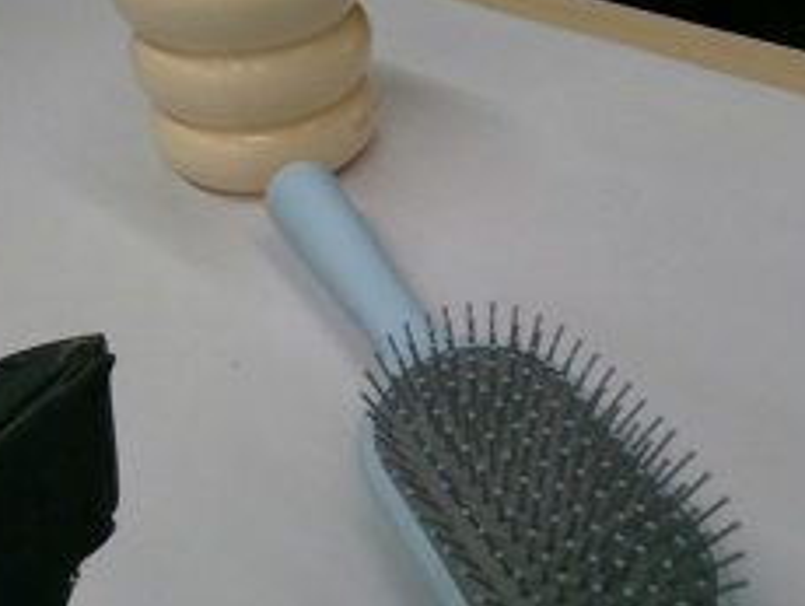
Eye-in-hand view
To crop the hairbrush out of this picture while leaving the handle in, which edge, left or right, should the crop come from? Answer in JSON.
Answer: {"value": "right"}
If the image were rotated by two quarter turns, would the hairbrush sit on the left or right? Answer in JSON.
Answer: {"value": "left"}
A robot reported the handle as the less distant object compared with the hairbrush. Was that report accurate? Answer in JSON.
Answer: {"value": "no"}
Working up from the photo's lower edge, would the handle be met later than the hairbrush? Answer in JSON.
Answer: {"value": "yes"}
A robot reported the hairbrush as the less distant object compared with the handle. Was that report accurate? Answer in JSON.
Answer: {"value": "yes"}
